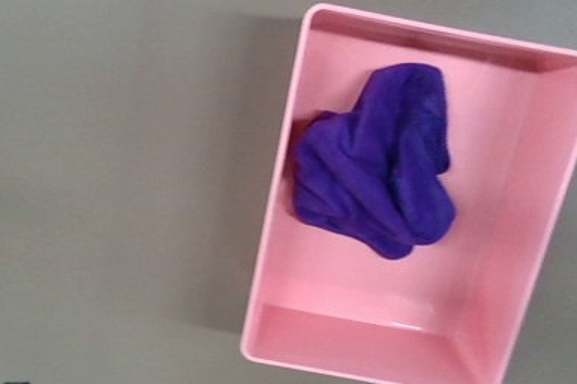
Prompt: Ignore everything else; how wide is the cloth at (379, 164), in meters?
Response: 0.149 m

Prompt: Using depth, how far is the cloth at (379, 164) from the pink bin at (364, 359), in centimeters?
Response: 18.9 cm

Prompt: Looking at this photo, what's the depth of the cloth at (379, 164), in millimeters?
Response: 550 mm

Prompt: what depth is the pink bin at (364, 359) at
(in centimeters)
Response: 56.2 cm

